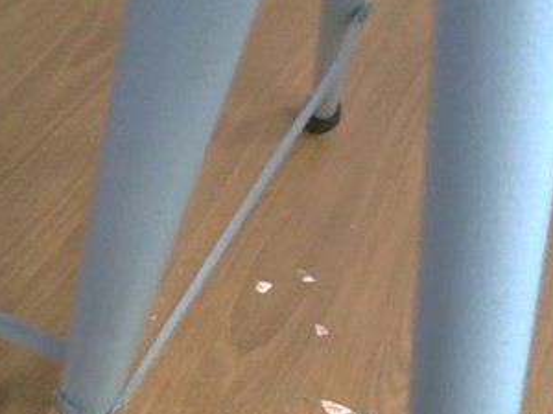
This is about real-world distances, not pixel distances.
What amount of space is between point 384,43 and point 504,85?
391 mm

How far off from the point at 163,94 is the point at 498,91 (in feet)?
0.194

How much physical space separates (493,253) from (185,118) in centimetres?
6.1

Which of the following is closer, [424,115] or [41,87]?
[41,87]

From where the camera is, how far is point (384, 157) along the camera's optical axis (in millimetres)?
389

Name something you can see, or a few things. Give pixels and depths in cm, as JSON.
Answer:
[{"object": "tripod leg", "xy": [494, 207], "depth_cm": 7.3}]

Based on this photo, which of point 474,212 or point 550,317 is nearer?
point 474,212

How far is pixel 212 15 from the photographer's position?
106mm

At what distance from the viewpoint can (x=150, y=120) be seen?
0.118m

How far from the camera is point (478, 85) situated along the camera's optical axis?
0.071 m

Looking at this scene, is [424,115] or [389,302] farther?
[424,115]

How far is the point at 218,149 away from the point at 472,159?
28.7cm

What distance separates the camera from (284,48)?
0.416m

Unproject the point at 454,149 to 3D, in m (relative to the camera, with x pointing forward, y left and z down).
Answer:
(0.073, -0.018, -0.006)

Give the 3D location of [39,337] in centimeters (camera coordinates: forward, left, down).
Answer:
(26.5, 8.7, 4.8)

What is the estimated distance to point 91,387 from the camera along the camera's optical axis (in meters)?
0.202

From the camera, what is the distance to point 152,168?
5.00 inches

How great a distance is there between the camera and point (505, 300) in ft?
0.249
